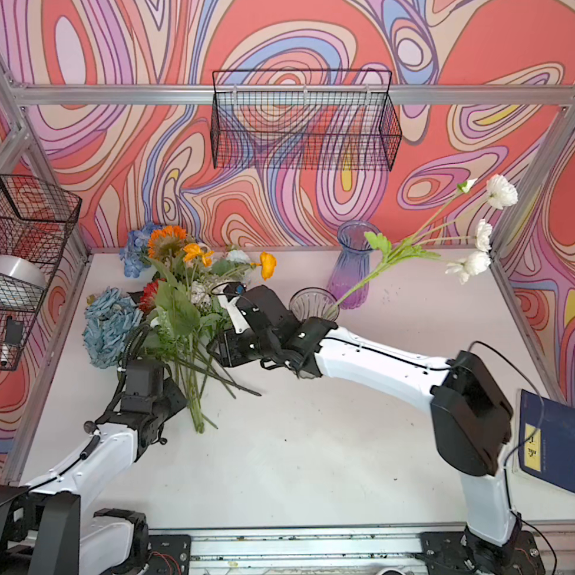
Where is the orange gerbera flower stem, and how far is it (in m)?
(162, 241), 0.994 m
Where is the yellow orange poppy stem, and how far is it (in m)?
(267, 263), 1.051 m
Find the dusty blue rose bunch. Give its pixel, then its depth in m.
(111, 320), 0.911 m
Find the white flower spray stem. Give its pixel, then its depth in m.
(502, 194), 0.702 m
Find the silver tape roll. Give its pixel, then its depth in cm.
(7, 280), 70.8 cm
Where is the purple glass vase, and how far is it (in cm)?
(352, 258), 97.4 cm
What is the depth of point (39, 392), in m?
0.994
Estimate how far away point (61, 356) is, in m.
1.009
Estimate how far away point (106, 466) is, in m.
0.548
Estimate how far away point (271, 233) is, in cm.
125.5
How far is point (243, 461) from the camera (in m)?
0.876
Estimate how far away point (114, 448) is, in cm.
57.1
